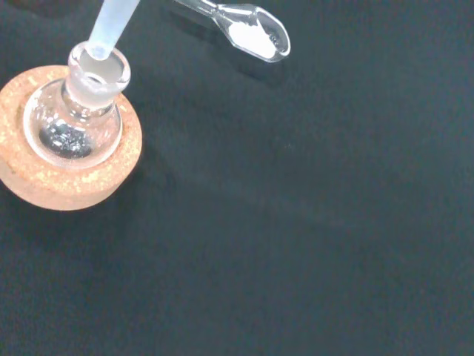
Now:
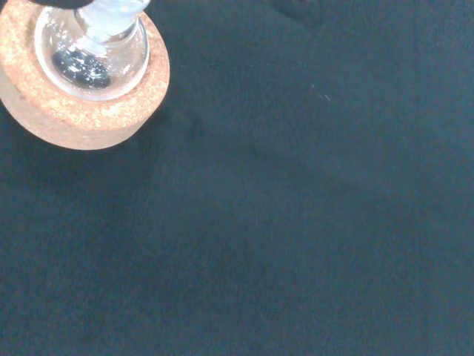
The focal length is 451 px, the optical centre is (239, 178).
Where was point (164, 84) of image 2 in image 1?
[137, 151]
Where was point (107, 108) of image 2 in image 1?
[87, 176]
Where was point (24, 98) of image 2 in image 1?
[15, 172]
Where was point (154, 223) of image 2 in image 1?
[132, 271]
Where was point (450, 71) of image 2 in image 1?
[408, 114]
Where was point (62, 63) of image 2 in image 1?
[48, 139]
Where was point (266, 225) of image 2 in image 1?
[237, 267]
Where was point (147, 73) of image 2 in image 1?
[122, 142]
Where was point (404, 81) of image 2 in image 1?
[363, 127]
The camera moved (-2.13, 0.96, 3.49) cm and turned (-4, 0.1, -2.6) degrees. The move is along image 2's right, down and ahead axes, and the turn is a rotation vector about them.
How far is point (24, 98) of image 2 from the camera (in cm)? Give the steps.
Match in image 1: (15, 172)
Lens distortion: small
With the camera's turn undone = (15, 172) rotated by (4, -0.1, 2.6) degrees = (14, 130)
Disparity in y = 130 - 98 = 32 px
Pixels from centre = 130 - 178 = -48 px
Depth = (focal length · move down - pixels from centre · move ahead) / disparity = (451 · 0.96 - (-48) · 3.49) / 32 = (432.96 - (-167.52)) / 32 = 600.48 / 32 = 18.8 cm
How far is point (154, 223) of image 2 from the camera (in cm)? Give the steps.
Match in image 1: (132, 271)
Lens distortion: small
With the camera's turn undone = (132, 271) rotated by (4, -0.1, 2.6) degrees = (129, 234)
Disparity in x = 129 - 154 = -25 px
Pixels from centre = 129 - 239 = -110 px
Depth = (focal length · move right - pixels from centre · move ahead) / disparity = (451 · (-2.13) - (-110) · 3.49) / (-25) = (-960.63 - (-383.9)) / (-25) = -576.73 / (-25) = 23.1 cm
